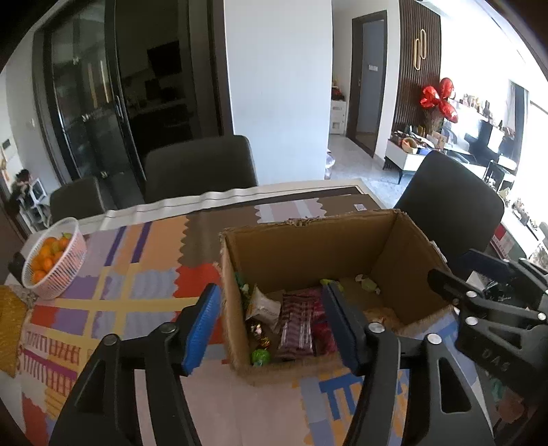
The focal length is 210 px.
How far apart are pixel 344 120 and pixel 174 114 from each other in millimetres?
2552

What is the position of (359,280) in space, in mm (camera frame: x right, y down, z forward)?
(144, 77, 319)

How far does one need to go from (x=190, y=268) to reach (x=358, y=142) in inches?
128.43

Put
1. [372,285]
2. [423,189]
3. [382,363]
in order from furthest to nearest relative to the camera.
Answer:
[423,189]
[372,285]
[382,363]

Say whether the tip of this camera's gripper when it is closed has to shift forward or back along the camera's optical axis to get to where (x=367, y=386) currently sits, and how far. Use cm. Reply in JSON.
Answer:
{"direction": "back", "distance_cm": 8.2}

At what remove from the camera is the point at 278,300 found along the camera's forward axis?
1.006 feet

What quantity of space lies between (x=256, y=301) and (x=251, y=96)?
112.7 cm

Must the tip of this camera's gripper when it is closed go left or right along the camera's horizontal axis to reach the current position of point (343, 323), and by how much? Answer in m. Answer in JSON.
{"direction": "right", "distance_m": 0.032}

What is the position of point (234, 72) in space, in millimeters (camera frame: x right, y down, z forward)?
(-200, -864, 882)

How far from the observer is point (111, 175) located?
126.6 centimetres

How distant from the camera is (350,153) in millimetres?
2563

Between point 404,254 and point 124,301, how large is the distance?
472mm

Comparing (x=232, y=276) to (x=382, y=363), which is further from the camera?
(x=232, y=276)

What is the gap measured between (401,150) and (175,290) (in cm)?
230.8

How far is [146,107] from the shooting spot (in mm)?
1866

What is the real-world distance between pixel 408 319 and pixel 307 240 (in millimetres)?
192

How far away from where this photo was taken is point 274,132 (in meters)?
1.168

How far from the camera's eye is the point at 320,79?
3.139ft

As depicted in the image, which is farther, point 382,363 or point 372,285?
point 372,285

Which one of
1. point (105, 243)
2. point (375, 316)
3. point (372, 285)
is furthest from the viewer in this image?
point (105, 243)

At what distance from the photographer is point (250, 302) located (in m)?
0.265

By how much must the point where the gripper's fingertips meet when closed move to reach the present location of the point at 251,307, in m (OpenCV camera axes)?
(-0.025, 0.059, 0.125)

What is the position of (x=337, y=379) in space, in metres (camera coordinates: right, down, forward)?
(0.088, 0.197, 0.224)

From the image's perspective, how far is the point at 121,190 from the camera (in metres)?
1.384

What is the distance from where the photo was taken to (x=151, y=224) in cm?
47.1

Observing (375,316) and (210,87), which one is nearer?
(375,316)

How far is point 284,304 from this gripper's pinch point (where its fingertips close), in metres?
0.162
